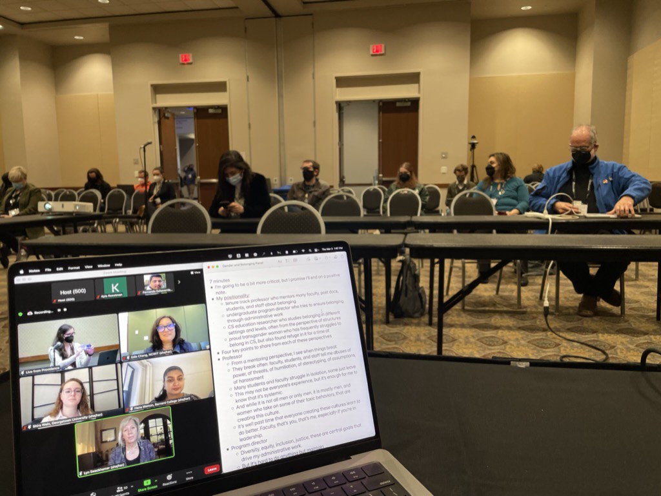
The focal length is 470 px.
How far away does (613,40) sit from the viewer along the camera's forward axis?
24.8ft

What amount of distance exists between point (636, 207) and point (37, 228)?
6386mm

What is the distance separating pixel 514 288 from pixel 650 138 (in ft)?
14.3

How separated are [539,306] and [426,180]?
5041 mm

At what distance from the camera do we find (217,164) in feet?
29.7

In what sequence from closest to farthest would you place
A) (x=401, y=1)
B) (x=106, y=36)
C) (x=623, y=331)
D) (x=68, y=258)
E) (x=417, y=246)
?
(x=68, y=258), (x=417, y=246), (x=623, y=331), (x=401, y=1), (x=106, y=36)

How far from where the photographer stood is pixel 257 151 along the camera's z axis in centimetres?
870

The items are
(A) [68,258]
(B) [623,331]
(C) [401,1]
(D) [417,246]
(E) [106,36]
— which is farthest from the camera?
(E) [106,36]

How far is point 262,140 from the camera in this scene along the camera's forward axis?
28.4ft

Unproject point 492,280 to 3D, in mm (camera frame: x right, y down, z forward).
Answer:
(1591, 318, 4637)

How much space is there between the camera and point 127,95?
8883 mm

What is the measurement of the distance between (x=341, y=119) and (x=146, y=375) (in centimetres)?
860

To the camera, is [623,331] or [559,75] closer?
[623,331]

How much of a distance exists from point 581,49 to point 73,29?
30.8 ft

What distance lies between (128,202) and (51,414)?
809cm

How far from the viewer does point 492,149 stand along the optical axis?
9.02m

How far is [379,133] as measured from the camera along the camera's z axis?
8711 millimetres

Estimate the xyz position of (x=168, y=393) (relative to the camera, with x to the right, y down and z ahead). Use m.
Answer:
(-0.18, 0.16, 0.52)

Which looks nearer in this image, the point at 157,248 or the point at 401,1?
the point at 157,248

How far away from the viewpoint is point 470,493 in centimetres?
51

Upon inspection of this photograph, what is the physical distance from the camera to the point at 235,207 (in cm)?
368

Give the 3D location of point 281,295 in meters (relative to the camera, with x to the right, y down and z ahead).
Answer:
(-0.06, 0.06, 0.60)

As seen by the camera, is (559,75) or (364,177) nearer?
(559,75)
